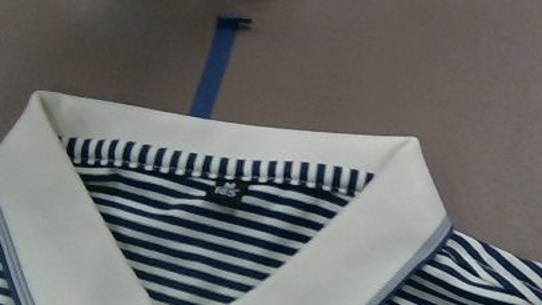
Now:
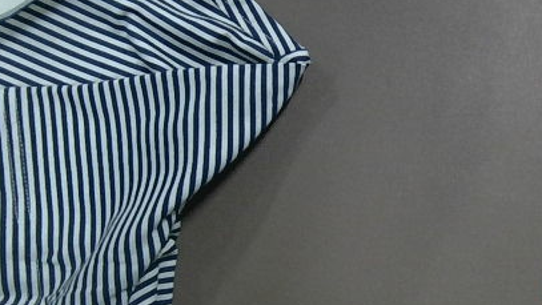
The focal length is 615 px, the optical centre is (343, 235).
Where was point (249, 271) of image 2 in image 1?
out of view
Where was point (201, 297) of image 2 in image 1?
out of view
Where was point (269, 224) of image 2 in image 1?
out of view
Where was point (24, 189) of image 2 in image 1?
out of view
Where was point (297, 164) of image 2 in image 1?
out of view
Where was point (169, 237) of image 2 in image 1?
out of view
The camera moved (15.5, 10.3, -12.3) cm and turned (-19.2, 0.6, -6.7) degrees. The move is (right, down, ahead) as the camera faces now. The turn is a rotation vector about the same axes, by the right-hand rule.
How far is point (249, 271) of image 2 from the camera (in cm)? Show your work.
Same point in image 1: out of view, so can't triangulate
Depth by eye: about 34.8 cm
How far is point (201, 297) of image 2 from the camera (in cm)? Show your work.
Same point in image 1: out of view, so can't triangulate
Depth by eye: about 34.7 cm
